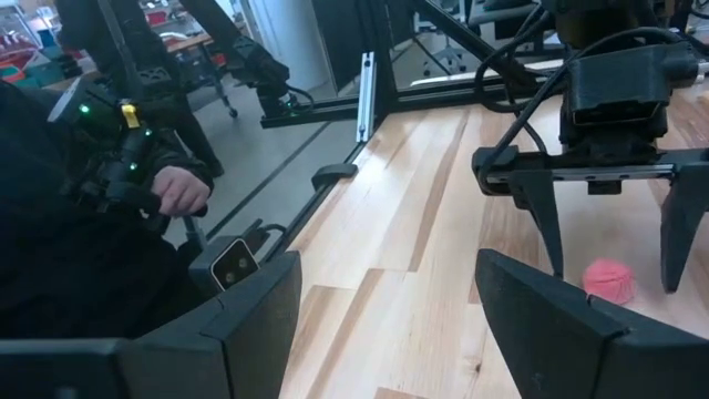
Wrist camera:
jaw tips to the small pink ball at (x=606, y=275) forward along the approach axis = 9.9 centimetres.
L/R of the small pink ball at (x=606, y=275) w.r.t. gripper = Right.
